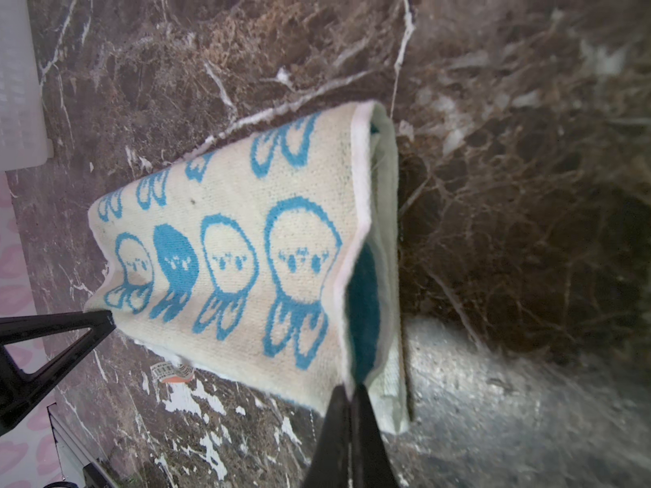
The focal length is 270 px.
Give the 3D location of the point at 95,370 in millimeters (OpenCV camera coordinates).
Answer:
(-309, 160, 397)

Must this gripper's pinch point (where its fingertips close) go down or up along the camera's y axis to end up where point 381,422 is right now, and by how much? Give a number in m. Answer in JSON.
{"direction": "down", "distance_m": 0.029}

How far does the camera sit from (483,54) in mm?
88

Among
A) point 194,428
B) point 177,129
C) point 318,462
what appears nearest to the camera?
point 318,462

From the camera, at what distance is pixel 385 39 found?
107mm

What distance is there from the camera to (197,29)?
0.171 metres

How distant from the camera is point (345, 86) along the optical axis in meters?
0.120

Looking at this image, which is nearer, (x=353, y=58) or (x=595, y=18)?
(x=595, y=18)

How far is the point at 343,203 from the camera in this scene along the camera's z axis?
10.5 centimetres

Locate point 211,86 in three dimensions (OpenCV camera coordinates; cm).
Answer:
(-6.8, -8.9, 17.1)

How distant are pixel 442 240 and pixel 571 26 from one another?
0.232 ft

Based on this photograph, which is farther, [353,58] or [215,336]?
[215,336]

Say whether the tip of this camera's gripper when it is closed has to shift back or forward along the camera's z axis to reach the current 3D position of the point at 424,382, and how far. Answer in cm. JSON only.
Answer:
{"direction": "forward", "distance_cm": 2.4}

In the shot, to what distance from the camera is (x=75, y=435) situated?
20.63 inches

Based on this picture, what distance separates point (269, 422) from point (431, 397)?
0.396 ft

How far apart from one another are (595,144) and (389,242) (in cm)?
7.0

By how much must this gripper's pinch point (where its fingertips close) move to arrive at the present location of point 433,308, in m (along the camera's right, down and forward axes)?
(0.039, -0.025, 0.017)

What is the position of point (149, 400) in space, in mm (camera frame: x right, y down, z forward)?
(-183, 154, 304)

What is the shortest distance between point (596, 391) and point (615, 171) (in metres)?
0.067

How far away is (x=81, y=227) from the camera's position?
339 mm

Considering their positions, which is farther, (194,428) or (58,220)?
(58,220)

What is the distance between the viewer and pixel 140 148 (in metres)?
0.233

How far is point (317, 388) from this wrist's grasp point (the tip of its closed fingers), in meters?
0.021

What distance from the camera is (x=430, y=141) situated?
0.336ft

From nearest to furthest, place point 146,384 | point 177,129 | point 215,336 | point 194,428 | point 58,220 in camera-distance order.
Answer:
point 215,336, point 177,129, point 194,428, point 146,384, point 58,220

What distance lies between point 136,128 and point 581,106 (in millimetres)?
278

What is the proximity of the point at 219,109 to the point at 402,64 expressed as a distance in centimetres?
11.5
